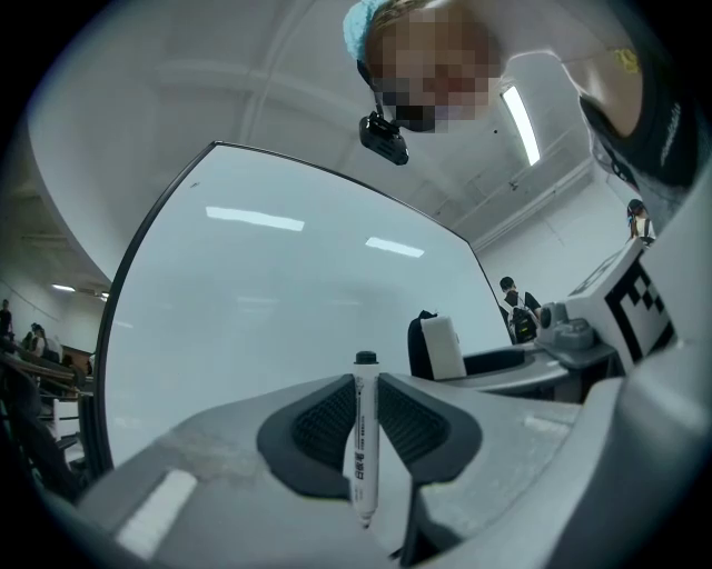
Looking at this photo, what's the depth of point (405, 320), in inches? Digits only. 13.0
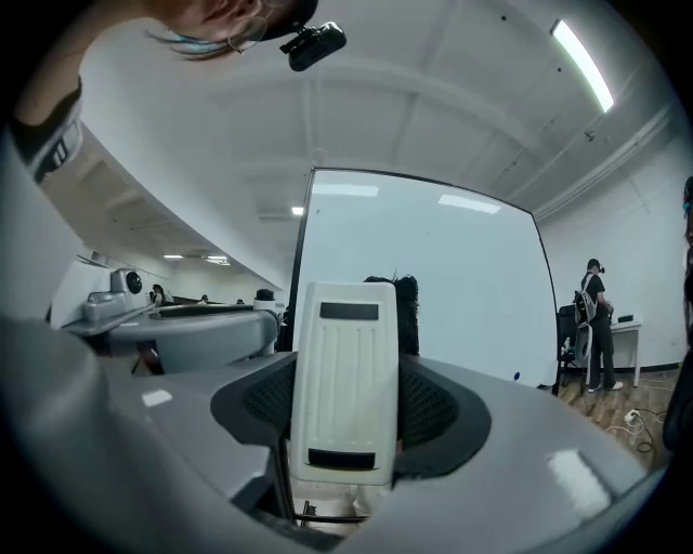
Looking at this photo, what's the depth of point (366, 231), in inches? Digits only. 20.8
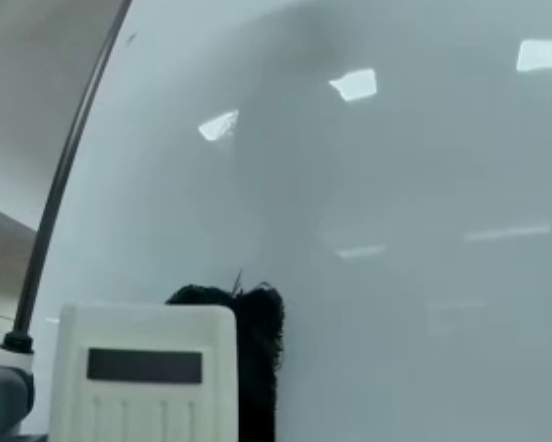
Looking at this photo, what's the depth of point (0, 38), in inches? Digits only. 59.9
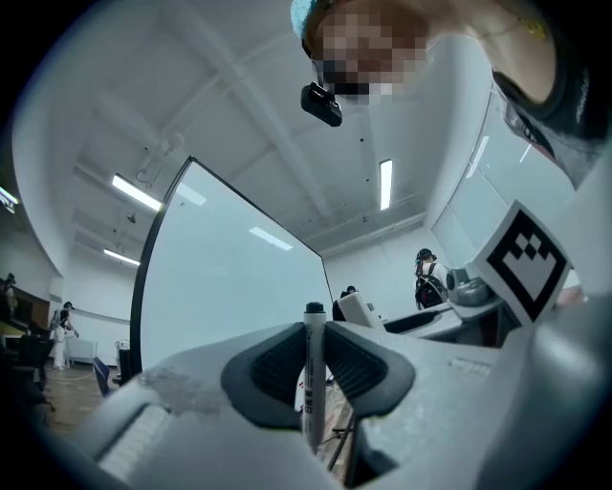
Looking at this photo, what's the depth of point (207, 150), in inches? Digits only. 78.8
